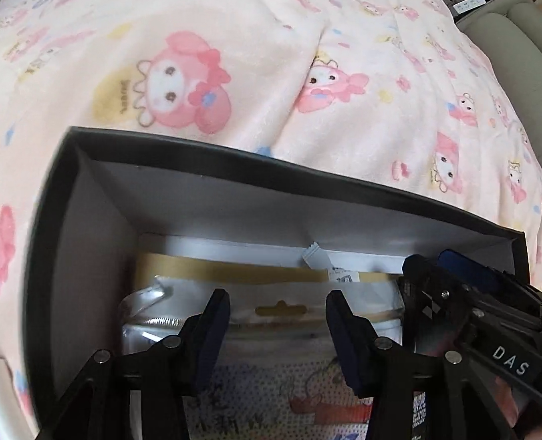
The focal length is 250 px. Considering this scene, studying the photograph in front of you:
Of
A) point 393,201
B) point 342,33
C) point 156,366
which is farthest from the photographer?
point 342,33

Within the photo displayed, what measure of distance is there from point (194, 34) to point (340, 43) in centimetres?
18.2

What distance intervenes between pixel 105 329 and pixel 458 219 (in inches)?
7.24

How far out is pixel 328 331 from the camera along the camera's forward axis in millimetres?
122

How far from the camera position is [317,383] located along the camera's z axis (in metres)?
0.110

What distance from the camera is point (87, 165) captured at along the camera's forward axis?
71mm

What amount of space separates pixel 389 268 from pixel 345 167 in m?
0.084

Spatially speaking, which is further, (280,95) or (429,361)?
(280,95)

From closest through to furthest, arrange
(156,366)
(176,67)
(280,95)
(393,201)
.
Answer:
(156,366) → (393,201) → (176,67) → (280,95)

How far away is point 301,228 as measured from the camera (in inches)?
4.83

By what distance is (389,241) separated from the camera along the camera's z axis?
13.9cm

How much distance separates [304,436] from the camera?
3.90 inches

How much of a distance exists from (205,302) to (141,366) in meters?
0.056

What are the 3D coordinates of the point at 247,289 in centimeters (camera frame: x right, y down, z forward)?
(-1.2, 3.6, 12.4)

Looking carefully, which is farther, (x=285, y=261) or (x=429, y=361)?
(x=285, y=261)

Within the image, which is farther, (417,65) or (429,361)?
(417,65)

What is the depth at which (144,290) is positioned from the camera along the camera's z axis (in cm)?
11.0

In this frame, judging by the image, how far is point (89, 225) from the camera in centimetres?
8.0

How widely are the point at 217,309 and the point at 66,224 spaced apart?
2.68 inches

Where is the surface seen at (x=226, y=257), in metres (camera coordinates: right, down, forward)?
(-0.026, 0.022, 0.141)

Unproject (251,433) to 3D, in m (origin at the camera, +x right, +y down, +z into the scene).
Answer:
(-0.011, 0.112, 0.094)

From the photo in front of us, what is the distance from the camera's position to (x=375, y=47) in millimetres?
245

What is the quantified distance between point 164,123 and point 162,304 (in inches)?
4.21
